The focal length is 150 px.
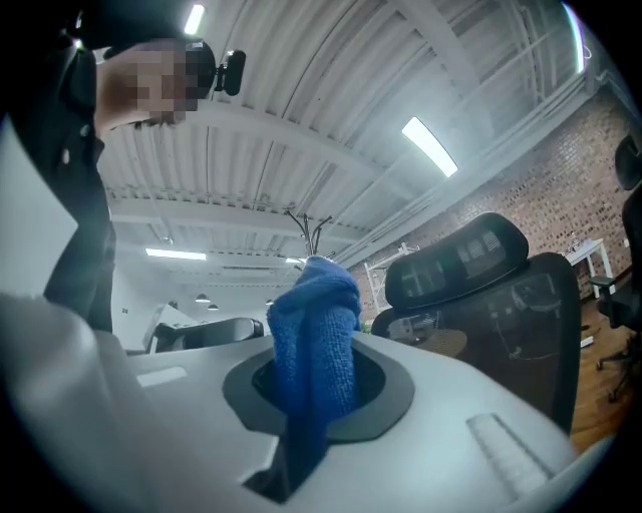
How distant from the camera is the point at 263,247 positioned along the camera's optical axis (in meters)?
3.865

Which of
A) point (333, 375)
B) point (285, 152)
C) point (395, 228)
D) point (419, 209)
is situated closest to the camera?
point (333, 375)

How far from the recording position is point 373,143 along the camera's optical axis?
66.33 inches

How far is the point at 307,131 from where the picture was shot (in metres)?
1.366

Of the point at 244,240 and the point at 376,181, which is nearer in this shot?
the point at 376,181

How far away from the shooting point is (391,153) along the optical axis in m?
1.833

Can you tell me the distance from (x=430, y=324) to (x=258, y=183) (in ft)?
7.995

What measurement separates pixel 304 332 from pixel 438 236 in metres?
3.140

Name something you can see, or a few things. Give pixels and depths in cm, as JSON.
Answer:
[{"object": "bunched cloth", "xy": [315, 321], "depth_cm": 8.1}]

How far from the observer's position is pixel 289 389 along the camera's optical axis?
0.067 meters

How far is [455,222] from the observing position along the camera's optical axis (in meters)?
2.088

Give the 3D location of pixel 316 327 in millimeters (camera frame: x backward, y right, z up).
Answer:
(-80, -4, -41)

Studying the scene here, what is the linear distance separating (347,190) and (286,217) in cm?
123.5

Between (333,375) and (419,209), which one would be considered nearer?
(333,375)

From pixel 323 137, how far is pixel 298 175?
69.1 centimetres

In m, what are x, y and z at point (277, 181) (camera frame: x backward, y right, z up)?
(-2.059, -0.682, 1.078)

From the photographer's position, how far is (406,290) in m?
0.389

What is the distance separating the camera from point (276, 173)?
1.931 metres
